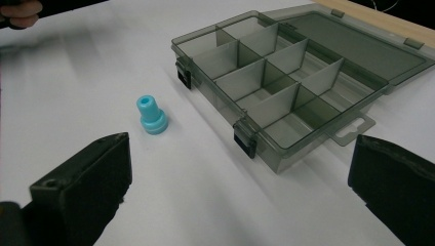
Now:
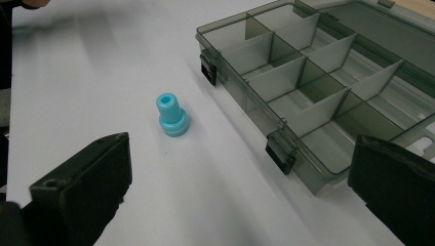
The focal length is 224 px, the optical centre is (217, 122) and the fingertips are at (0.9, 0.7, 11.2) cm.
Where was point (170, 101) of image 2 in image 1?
[149, 101]
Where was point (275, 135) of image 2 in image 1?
[239, 124]
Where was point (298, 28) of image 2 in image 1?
[260, 36]
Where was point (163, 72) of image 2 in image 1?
[144, 79]
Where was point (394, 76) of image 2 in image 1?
[340, 72]
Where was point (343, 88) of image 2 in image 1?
[294, 82]
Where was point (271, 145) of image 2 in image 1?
[237, 133]
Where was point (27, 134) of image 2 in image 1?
[17, 141]
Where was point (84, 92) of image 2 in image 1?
[71, 101]
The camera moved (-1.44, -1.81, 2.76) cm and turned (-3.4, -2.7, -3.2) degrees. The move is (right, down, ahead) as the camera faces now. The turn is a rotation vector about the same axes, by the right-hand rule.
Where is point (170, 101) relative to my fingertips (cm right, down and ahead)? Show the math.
Same point in image 1: (149, 101)
Lens distortion: small
With the camera's turn undone = (149, 101) rotated by (3.4, 2.7, 3.2) degrees = (162, 84)
Disparity in y = 84 - 101 = -17 px
Pixels from centre = 84 - 122 = -38 px
Depth = (focal length * move down - pixels from centre * move ahead) / disparity = (224 * (-1.81) - (-38) * 2.76) / (-17) = (-405.44 - (-104.88)) / (-17) = -300.56 / (-17) = 17.7 cm
Right of the camera = (x - centre x) * depth / focal length = (170 - 217) * 17.7 / 224 = -3.7 cm
Down from the camera = (y - centre y) * depth / focal length = (101 - 122) * 17.7 / 224 = -1.7 cm
From the fingertips = (right, down, depth) - fingertips = (-3.7, -1.7, 17.7) - (0.9, 0.7, 11.2) = (-4.6, -2.4, 6.5) cm
Is that point where the fingertips would close? no
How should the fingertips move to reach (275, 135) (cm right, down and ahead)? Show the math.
Same point in image 1: (239, 124)
Lens distortion: small
With the camera's turn undone = (239, 124) rotated by (3.4, 2.7, 3.2) degrees = (250, 112)
Disparity in x = 250 - 275 = -25 px
Pixels from centre = 250 - 217 = 33 px
Depth = (focal length * move right - pixels from centre * move ahead) / disparity = (224 * (-1.44) - 33 * 2.76) / (-25) = (-322.56 - 91.08) / (-25) = -413.64 / (-25) = 16.5 cm
Right of the camera = (x - centre x) * depth / focal length = (275 - 217) * 16.5 / 224 = 4.3 cm
Down from the camera = (y - centre y) * depth / focal length = (135 - 122) * 16.5 / 224 = 1.0 cm
From the fingertips = (right, down, depth) - fingertips = (4.3, 1.0, 16.5) - (0.9, 0.7, 11.2) = (3.4, 0.3, 5.3) cm
Is that point where the fingertips would close? no
